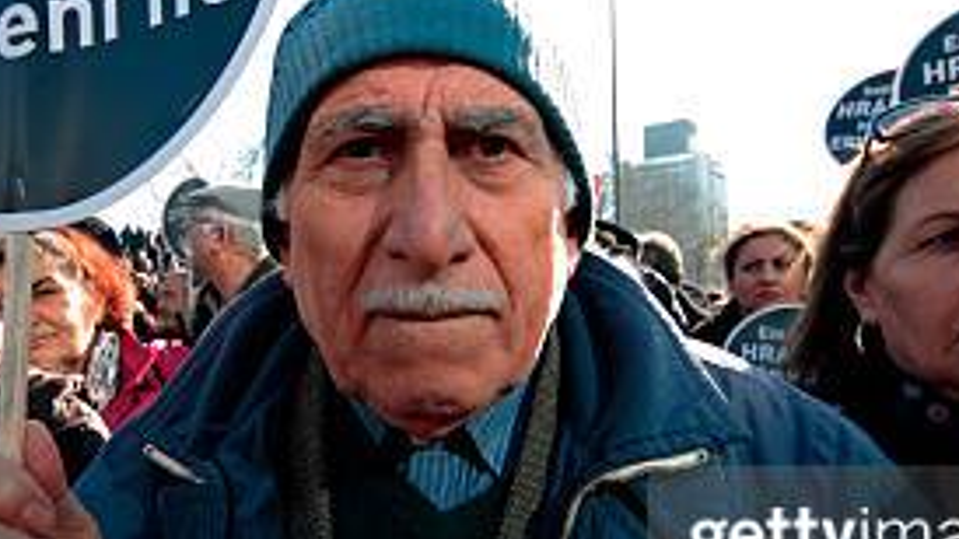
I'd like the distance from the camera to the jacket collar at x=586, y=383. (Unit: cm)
88.7 centimetres

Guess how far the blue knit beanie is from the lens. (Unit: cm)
85.5 centimetres

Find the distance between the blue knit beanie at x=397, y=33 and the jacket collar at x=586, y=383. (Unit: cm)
25.7 centimetres

